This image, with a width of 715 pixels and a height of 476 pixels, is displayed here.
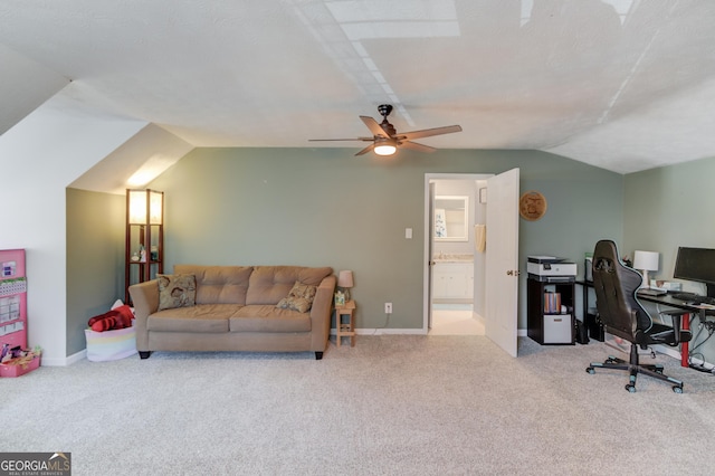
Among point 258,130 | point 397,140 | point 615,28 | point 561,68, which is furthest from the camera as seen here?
point 258,130

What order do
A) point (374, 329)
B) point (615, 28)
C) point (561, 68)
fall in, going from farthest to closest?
point (374, 329), point (561, 68), point (615, 28)

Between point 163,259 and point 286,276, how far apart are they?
1645mm

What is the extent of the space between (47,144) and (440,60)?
141 inches

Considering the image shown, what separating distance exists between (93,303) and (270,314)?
6.54 ft

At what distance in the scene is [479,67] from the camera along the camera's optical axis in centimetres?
213

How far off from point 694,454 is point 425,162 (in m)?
3.44

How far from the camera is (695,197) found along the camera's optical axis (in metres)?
3.42

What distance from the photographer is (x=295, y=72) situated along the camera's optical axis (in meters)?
2.24

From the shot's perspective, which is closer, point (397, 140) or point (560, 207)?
point (397, 140)

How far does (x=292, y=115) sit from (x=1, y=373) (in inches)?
138

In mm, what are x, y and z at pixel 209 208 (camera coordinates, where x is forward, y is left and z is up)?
(4320, 1927, 385)

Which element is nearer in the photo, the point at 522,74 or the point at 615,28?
the point at 615,28

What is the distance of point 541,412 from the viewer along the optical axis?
2465 millimetres

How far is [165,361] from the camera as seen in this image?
11.2ft

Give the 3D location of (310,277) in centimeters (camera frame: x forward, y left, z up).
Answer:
(402, 58, -48)

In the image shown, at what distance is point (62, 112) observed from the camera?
2.92 m

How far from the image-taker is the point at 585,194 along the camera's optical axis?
170 inches

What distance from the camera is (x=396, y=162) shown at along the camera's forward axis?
14.1 feet

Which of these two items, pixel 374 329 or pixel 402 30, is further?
pixel 374 329

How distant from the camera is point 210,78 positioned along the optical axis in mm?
2348

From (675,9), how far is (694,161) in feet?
9.14

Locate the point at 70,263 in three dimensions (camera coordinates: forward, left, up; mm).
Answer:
(3344, 2887, -253)
